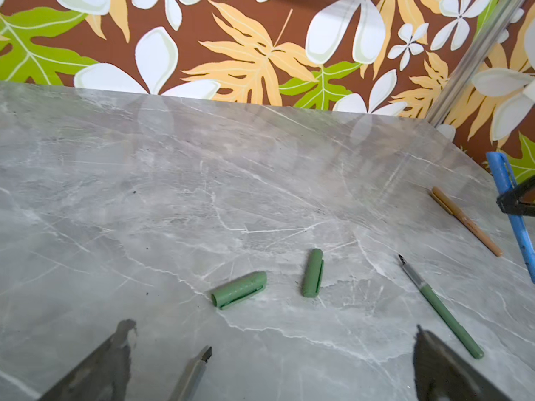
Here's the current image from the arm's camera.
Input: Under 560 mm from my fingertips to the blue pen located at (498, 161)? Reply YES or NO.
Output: YES
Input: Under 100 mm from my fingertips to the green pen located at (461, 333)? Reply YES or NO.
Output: NO
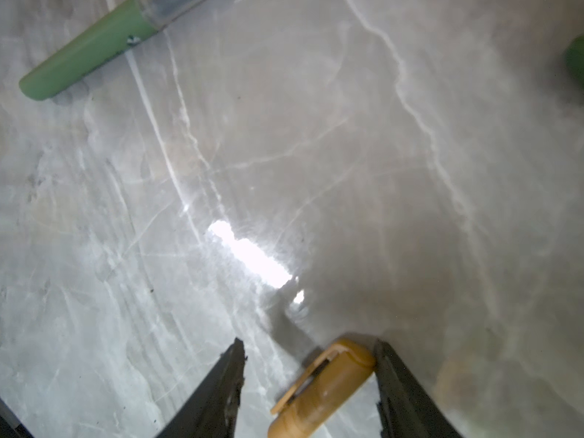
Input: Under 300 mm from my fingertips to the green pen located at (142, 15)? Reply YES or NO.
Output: YES
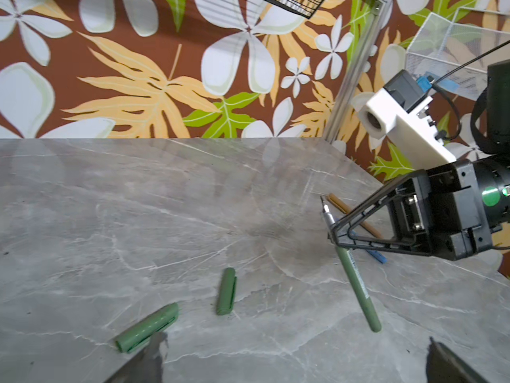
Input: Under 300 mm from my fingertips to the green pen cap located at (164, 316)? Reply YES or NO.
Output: YES
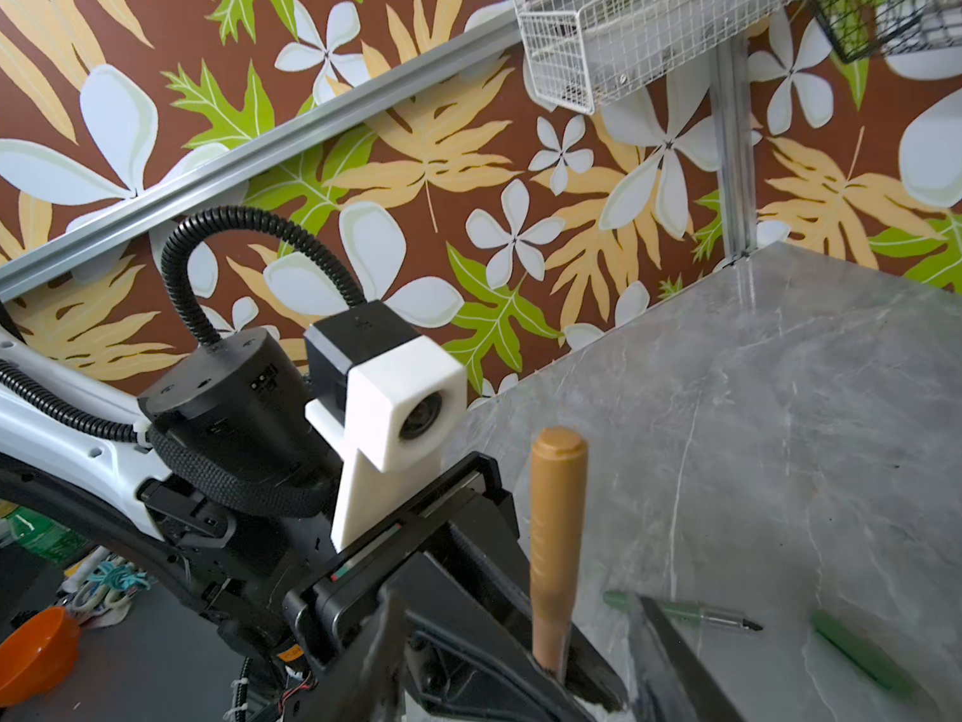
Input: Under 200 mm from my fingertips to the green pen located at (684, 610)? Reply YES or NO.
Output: NO
